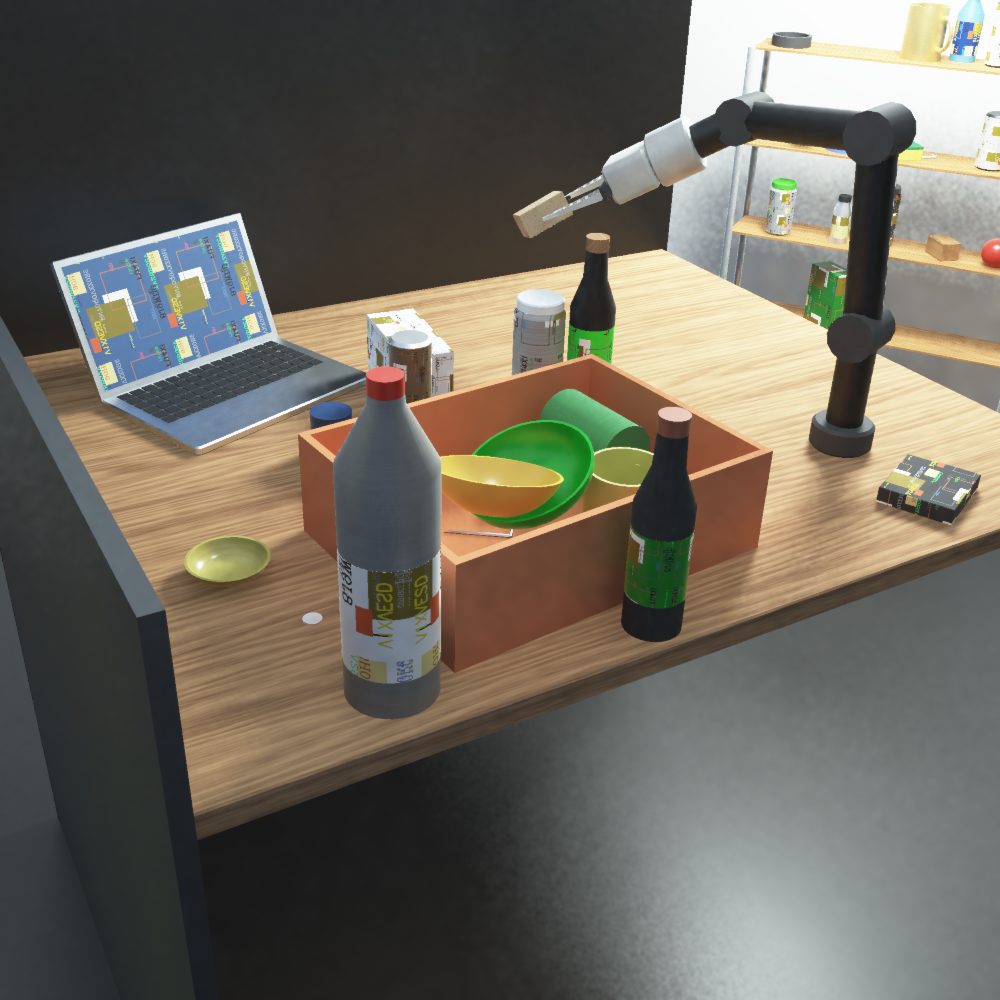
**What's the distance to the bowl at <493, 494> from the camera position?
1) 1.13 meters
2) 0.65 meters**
1)

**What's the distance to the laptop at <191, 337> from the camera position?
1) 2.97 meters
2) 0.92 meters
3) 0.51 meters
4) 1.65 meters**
4)

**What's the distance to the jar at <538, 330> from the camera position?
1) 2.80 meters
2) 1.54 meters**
2)

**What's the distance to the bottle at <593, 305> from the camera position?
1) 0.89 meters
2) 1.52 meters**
2)

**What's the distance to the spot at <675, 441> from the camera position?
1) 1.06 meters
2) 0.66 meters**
1)

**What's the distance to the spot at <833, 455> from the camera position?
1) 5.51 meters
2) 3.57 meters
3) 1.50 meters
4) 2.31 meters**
3)

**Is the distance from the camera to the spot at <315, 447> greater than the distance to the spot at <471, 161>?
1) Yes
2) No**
2)

